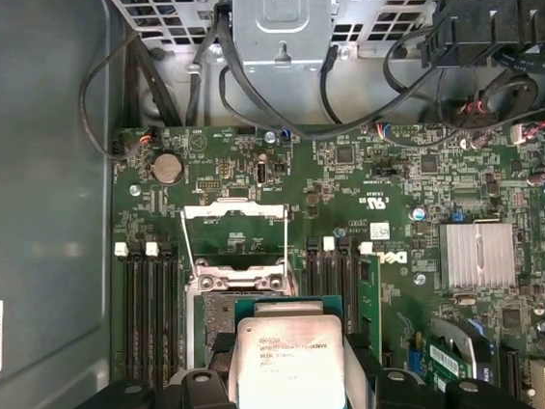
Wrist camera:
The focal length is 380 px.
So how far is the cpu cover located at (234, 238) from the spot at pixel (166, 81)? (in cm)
13.1 cm
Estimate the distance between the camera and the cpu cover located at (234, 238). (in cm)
26.3 cm
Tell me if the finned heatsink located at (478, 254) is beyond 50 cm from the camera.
No
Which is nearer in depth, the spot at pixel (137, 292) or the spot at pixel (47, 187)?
The spot at pixel (47, 187)
